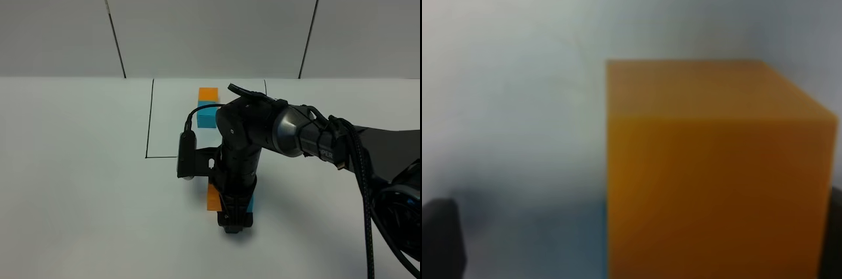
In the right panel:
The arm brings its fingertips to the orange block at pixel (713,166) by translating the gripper 0.015 meters to the right, 0.029 meters up and 0.025 meters back.
